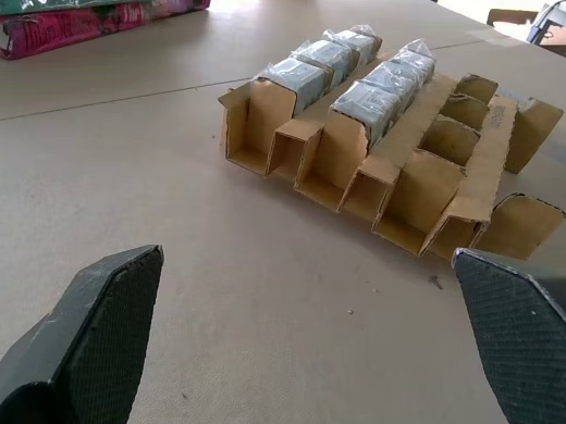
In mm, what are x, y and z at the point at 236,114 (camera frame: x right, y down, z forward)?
(-25, -53, 238)

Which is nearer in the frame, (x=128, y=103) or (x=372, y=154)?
(x=372, y=154)

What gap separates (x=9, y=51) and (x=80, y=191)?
6.16 inches

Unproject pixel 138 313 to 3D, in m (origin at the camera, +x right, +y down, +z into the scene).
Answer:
(-0.028, 0.020, 0.084)

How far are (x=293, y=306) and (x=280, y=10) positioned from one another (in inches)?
17.04

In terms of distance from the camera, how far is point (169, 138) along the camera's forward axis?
260 millimetres

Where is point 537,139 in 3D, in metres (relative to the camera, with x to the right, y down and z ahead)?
(0.182, -0.052, 0.317)

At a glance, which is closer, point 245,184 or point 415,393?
point 415,393

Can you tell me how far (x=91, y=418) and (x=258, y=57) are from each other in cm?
36.6

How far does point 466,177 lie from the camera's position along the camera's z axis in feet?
0.712

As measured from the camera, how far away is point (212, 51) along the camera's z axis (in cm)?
37.5

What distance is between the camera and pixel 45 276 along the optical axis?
0.164 m

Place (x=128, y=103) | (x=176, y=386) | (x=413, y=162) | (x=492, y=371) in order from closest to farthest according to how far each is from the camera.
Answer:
(x=492, y=371), (x=176, y=386), (x=413, y=162), (x=128, y=103)

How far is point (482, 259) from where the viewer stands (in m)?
0.090

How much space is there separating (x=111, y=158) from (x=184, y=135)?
51 millimetres

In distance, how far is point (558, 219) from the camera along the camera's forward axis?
202 millimetres

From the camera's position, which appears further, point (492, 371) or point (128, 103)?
point (128, 103)

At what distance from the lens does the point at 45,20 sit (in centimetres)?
30.1

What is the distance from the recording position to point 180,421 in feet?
0.442

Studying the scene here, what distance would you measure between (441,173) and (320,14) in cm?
40.3

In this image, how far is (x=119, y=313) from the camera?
2.91 inches

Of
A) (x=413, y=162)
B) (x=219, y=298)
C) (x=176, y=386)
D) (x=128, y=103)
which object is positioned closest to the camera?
(x=176, y=386)

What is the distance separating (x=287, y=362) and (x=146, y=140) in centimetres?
15.9
